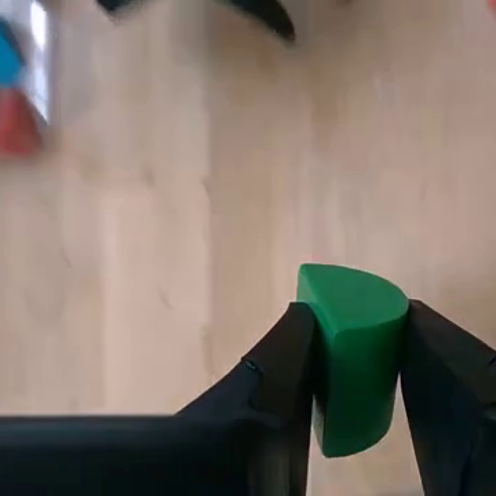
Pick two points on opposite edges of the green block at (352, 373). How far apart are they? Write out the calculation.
Real size: about 4.1 cm
Opposite edges: (352, 270), (352, 453)
Apparent size = 453 - 270 = 183 px
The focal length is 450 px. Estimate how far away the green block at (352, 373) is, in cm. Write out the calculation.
Depth = focal length * real size / apparent size = 450 * 4.1 / 183 = 10.1 cm
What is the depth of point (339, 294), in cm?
9.8
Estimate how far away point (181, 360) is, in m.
0.300
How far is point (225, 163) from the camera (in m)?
0.297
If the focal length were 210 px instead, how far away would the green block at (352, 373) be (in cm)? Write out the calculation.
Depth = focal length * real size / apparent size = 210 * 4.1 / 183 = 4.7 cm
